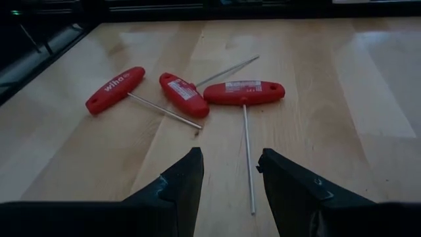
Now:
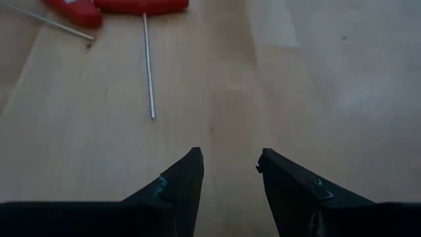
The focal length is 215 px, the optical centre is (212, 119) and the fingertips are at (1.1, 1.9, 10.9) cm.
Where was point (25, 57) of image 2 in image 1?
[150, 142]
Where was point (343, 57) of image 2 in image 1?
out of view
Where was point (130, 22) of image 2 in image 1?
[231, 112]
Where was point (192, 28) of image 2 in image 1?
[288, 116]
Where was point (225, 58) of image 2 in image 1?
[325, 149]
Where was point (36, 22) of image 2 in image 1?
[159, 113]
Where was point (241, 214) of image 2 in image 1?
out of view
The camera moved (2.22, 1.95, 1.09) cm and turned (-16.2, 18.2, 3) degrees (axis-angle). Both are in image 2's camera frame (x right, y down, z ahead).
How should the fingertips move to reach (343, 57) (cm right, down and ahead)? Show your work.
Match in image 1: out of view, so can't triangulate
Depth ≈ 19.5 cm
Right of the camera = (x - centre x) * depth / focal length = (343 - 212) * 19.5 / 215 = 11.9 cm
Down from the camera = (y - centre y) * depth / focal length = (57 - 119) * 19.5 / 215 = -5.6 cm
Offset = (right, down, depth) - fingertips = (11.9, -5.6, 19.5) - (1.1, 1.9, 10.9) = (10.8, -7.5, 8.6) cm
Between the fingers? no
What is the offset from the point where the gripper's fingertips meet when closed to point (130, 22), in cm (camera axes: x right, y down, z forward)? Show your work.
Match in image 1: (231, 112)
Lens distortion: small
With the camera's turn undone = (231, 112) rotated by (16.2, -18.2, -3) degrees = (158, 48)
Disparity in x = 158 - 130 = 28 px
Pixels from centre = 158 - 212 = -54 px
Depth = (focal length * move right - pixels from centre * move ahead) / disparity = (215 * 2.22 - (-54) * 1.09) / 28 = (477.3 - (-58.86)) / 28 = 536.16 / 28 = 19.1 cm
Right of the camera = (x - centre x) * depth / focal length = (130 - 212) * 19.1 / 215 = -7.3 cm
Down from the camera = (y - centre y) * depth / focal length = (22 - 119) * 19.1 / 215 = -8.6 cm
Offset = (right, down, depth) - fingertips = (-7.3, -8.6, 19.1) - (1.1, 1.9, 10.9) = (-8.4, -10.5, 8.2) cm
Between the fingers? no
